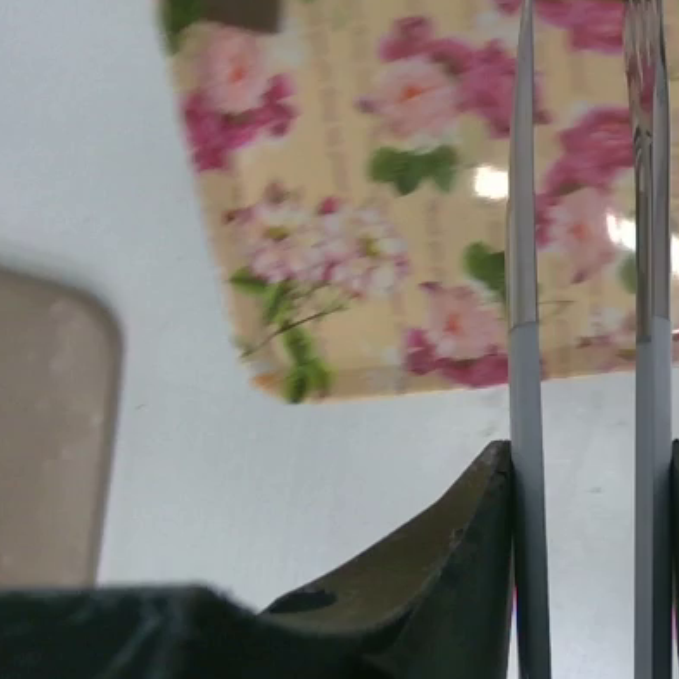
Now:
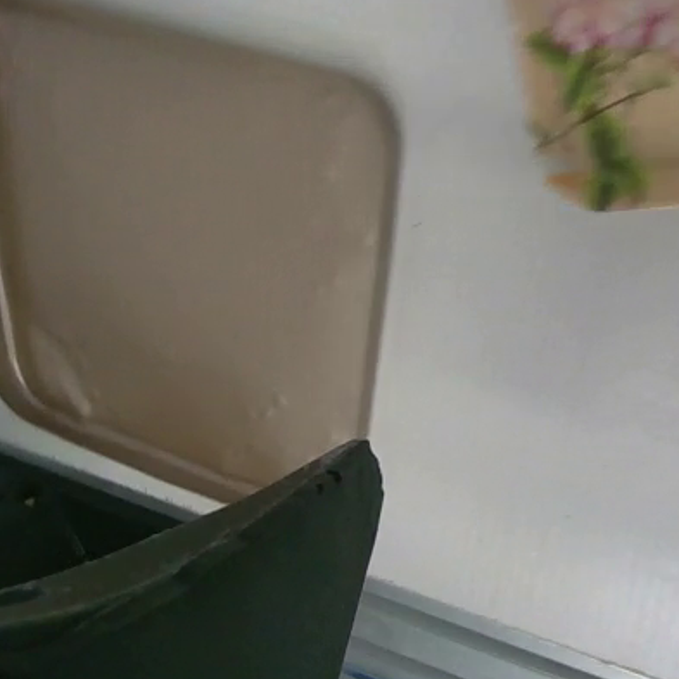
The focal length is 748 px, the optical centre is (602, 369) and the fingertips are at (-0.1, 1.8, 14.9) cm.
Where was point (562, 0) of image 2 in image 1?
[258, 246]
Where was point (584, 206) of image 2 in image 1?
[282, 400]
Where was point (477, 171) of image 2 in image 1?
[193, 368]
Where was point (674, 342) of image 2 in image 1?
[363, 495]
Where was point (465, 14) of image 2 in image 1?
[178, 249]
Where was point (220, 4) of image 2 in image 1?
out of view
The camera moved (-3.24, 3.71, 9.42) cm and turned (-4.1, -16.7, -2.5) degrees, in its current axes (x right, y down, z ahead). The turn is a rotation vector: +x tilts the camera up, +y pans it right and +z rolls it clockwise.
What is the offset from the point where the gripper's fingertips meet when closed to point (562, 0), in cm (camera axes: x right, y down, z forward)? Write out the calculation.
Same point in image 1: (258, 246)
Lens distortion: small
Without the rotation = (258, 246) rotated by (4.1, 16.7, 2.5) degrees = (500, 193)
Parallax in y = 193 − 0 = 193 px
Pixels from centre = 193 − 369 = -176 px
Depth = (focal length × move down − pixels from centre × move ahead) ÷ parallax = (748 × 3.71 − (-176) × 9.42) ÷ 193 = (2775.08 − (-1657.92)) ÷ 193 = 4433 ÷ 193 = 23.0 cm
Right of the camera = (x − centre x) × depth ÷ focal length = (562 − 602) × 23.0 ÷ 748 = -1.2 cm
Down from the camera = (y − centre y) × depth ÷ focal length = (0 − 369) × 23.0 ÷ 748 = -11.3 cm
From the fingertips = (right, down, depth) − fingertips = (-1.2, -11.3, 23.0) − (-0.1, 1.8, 14.9) = (-1.1, -13.1, 8.1) cm
If I closed now, would that point be between the fingertips? no
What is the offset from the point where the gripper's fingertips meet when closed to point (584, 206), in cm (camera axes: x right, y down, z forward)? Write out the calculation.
Same point in image 1: (282, 400)
Lens distortion: small
Without the rotation = (282, 400) rotated by (4.1, 16.7, 2.5) degrees = (517, 337)
Parallax in y = 337 − 206 = 131 px
Pixels from centre = 337 − 369 = -32 px
Depth = (focal length × move down − pixels from centre × move ahead) ÷ parallax = (748 × 3.71 − (-32) × 9.42) ÷ 131 = (2775.08 − (-301.44)) ÷ 131 = 3076.52 ÷ 131 = 23.5 cm
Right of the camera = (x − centre x) × depth ÷ focal length = (584 − 602) × 23.5 ÷ 748 = -0.6 cm
Down from the camera = (y − centre y) × depth ÷ focal length = (206 − 369) × 23.5 ÷ 748 = -5.1 cm
From the fingertips = (right, down, depth) − fingertips = (-0.6, -5.1, 23.5) − (-0.1, 1.8, 14.9) = (-0.5, -6.9, 8.6) cm
If I closed now, would that point be between the fingertips? no
